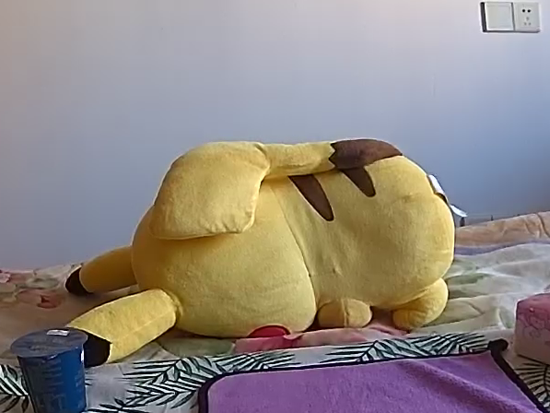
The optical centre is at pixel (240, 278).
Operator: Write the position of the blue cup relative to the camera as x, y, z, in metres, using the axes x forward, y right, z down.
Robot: 0.533, -0.151, 0.061
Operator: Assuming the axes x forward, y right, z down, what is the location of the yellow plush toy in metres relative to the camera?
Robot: 0.728, 0.051, -0.050
